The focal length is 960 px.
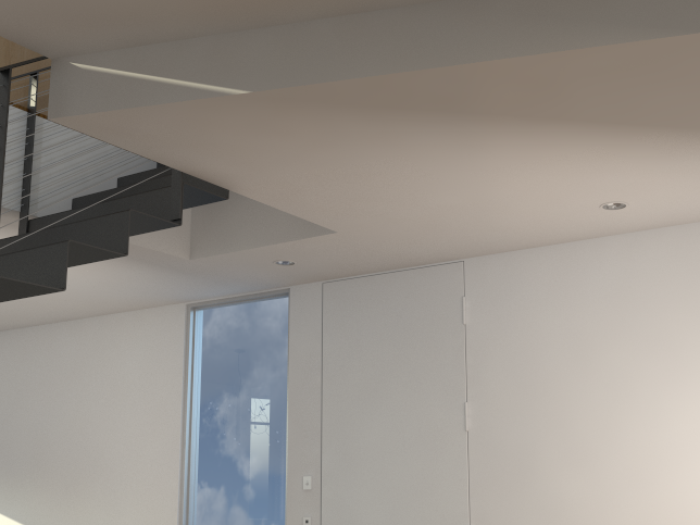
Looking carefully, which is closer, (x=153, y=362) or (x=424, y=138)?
(x=424, y=138)

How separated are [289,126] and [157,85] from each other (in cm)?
43

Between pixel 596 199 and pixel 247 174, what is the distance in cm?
142

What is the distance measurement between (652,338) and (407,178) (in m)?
1.42

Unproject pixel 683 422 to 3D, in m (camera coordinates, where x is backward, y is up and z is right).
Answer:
(-4.07, -0.69, 1.45)

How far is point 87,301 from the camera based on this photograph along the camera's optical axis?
5.92 metres

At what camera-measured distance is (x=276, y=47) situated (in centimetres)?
295

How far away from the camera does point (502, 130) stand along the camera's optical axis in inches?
126

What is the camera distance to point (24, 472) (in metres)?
6.48

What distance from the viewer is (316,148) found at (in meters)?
3.39

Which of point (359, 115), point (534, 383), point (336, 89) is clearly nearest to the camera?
point (336, 89)

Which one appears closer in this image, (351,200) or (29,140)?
(351,200)

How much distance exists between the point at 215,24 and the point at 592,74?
3.72 ft

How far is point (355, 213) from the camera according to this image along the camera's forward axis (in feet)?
13.6

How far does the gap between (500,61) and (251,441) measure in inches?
133

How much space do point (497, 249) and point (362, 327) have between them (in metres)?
0.90

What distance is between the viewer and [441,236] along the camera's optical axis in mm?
4470

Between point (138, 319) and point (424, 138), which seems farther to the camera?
point (138, 319)

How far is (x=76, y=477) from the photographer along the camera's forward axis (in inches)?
244

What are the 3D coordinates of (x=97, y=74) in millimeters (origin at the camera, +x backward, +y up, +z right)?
(-3147, 592, -793)

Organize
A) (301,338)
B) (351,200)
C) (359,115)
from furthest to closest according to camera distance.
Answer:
(301,338)
(351,200)
(359,115)

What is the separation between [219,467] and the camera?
562 centimetres

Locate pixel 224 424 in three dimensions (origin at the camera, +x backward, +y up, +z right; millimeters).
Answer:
(-5660, -946, -729)
